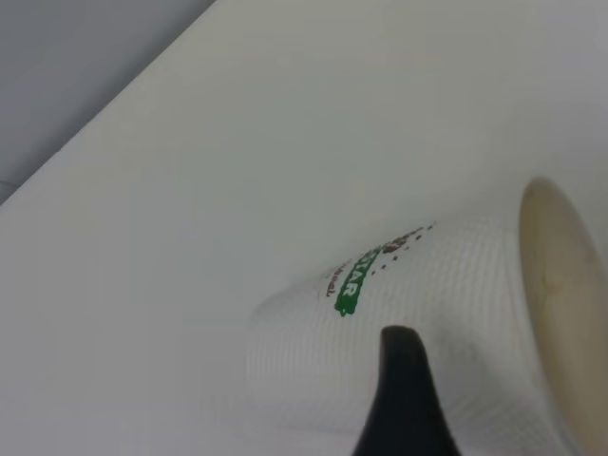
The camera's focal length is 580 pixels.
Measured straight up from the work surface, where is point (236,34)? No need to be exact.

Relative to the work surface, the height of point (236,34) is 0.00 meters.

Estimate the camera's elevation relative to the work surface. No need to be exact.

The lens's height over the work surface is 0.24 meters.

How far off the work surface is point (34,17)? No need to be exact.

Measured up from the work surface, point (34,17) is at 0.05 meters.

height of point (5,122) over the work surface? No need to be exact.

Measured up from the work surface, point (5,122) is at 0.02 meters.

